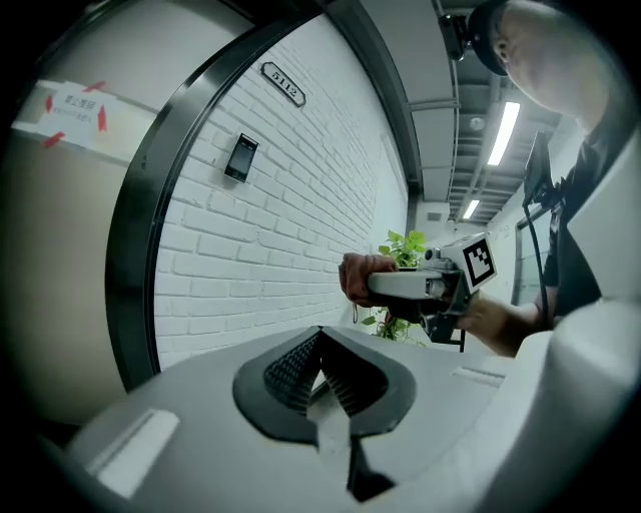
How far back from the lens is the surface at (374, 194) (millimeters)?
Depth: 1369 millimeters.
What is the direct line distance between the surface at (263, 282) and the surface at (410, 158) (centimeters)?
That's roughly 337.6 centimeters.
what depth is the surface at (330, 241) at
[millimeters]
It's about 874 millimeters away.
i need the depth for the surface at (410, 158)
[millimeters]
I'd estimate 2430 millimeters.
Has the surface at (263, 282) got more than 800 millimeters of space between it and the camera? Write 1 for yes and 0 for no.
0
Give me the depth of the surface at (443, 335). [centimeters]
16.9 centimeters.
